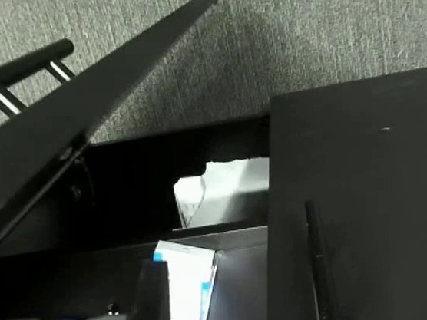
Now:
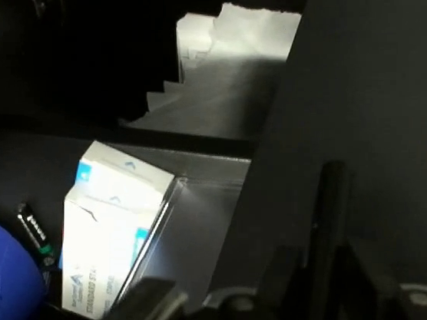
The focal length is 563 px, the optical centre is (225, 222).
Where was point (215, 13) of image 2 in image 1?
[201, 172]
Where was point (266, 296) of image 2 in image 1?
on the gripper
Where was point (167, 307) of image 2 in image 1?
on the gripper
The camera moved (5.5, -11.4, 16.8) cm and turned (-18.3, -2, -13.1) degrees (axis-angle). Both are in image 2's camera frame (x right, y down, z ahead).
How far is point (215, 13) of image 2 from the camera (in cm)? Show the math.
Match in image 1: (201, 172)
Lens distortion: small
Without the rotation = (201, 172) rotated by (18.3, 2, 13.1) degrees = (254, -22)
Parallax in x = 254 − 215 = 39 px
Pixels from centre = 254 − 225 = 29 px
Depth = (focal length × move right − pixels from centre × move ahead) / parallax = (563 × 5.5 − 29 × 16.8) / 39 = (3096.5 − 487.2) / 39 = 2609.3 / 39 = 66.9 cm
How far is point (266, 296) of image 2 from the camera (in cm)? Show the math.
Match in image 1: it moves with the camera, so can't triangulate
Depth by eye ≈ 13.3 cm
